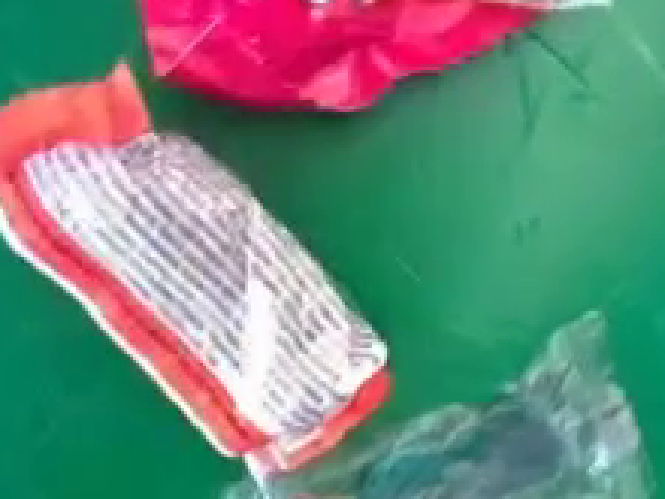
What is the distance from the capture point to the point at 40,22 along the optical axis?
18.6cm

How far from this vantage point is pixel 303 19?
173 mm

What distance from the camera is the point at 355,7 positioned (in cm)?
17.4

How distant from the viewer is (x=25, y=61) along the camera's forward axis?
7.33 inches

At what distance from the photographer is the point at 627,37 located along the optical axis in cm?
18.6

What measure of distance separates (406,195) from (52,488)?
3.31 inches

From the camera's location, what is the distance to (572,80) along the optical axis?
0.19 meters

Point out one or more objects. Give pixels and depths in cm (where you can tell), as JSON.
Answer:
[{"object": "clear-wrapped sweet", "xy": [454, 464]}, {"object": "orange-red wrapper", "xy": [182, 276], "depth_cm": 17.0}]

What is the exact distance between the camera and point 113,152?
0.545 ft

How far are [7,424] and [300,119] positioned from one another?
7.6cm

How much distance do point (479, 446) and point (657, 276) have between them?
0.05m

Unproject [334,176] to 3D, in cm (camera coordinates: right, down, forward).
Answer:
(0.1, -1.3, 18.7)

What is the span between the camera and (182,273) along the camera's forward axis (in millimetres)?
170

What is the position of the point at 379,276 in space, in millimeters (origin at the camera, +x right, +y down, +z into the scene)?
(9, 5, 188)

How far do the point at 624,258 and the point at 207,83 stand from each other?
0.270 ft
